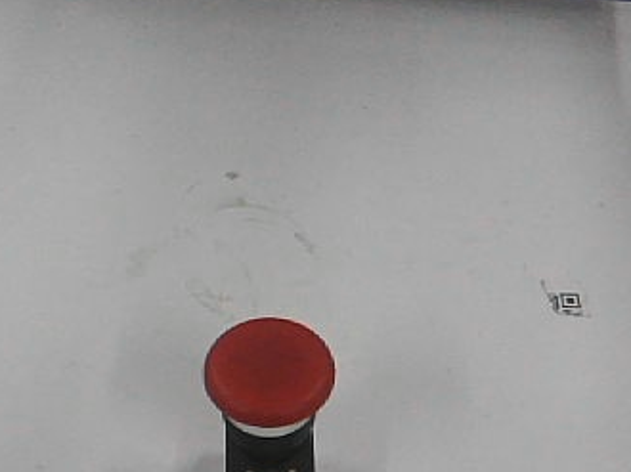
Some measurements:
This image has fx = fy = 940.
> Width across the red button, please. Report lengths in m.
0.037
